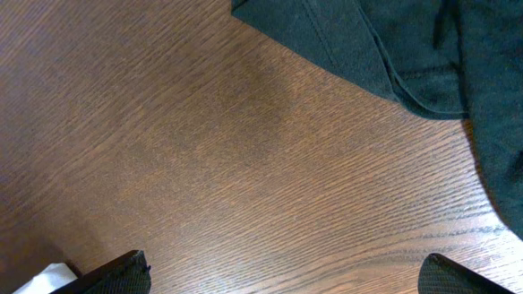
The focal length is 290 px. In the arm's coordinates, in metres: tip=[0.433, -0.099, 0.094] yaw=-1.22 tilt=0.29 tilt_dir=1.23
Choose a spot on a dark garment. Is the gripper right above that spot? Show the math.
Dark garment: at (464, 58)
Where the gripper would land: (320, 177)
Offset right in the picture ≈ 0.073 m
Offset up in the picture ≈ 0.072 m
Picture right, in the arm's axes = (cos(yaw), sin(yaw)) = (cos(-1.22), sin(-1.22)) = (0.344, -0.939)
Picture up, in the arm's axes = (-sin(yaw), cos(yaw)) = (0.939, 0.344)
Move = offset right × picture right + offset up × picture up = 0.073 × (0.344, -0.939) + 0.072 × (0.939, 0.344) = (0.093, -0.044) m
Target = tip + move = (0.433, -0.099) + (0.093, -0.044) = (0.526, -0.143) m
Length of the move = √(0.093² + (-0.044)²) = 0.103 m
Lined up (within 0.02 m)? 0.103 ≥ 0.02, so no
